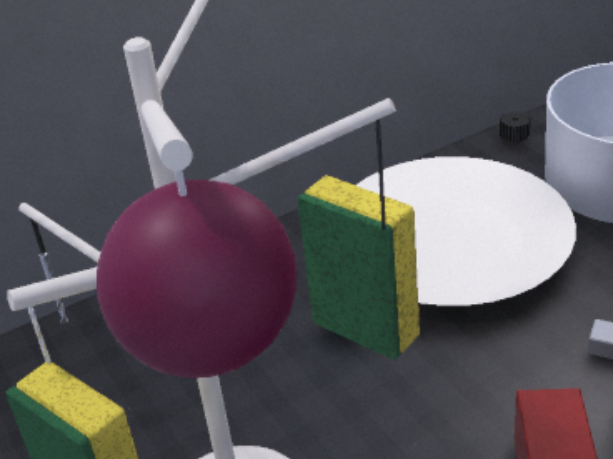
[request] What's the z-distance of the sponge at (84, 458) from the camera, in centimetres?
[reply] about 50.0 centimetres
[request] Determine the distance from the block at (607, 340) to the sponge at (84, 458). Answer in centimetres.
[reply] about 46.0 centimetres
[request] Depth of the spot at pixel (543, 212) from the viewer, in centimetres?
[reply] about 93.4 centimetres
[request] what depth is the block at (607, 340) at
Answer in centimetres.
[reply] about 78.1 centimetres
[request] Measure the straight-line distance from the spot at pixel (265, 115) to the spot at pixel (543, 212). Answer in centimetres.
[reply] about 52.8 centimetres
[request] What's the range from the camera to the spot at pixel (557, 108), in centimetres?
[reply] about 99.9 centimetres
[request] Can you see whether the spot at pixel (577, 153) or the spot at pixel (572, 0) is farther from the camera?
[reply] the spot at pixel (572, 0)
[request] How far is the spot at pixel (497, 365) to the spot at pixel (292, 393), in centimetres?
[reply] about 17.4 centimetres
